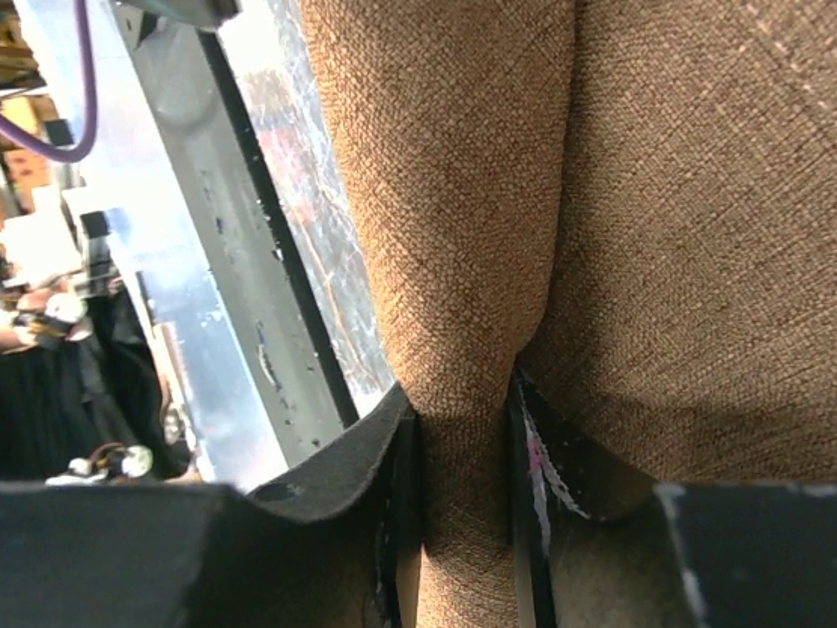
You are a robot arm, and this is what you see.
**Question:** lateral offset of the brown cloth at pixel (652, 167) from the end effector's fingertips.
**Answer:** right: 3.3 centimetres

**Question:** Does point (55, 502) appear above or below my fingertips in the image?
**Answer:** below

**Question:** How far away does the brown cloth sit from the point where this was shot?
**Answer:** about 10.1 centimetres

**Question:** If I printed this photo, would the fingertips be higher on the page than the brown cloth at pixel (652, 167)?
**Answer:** no

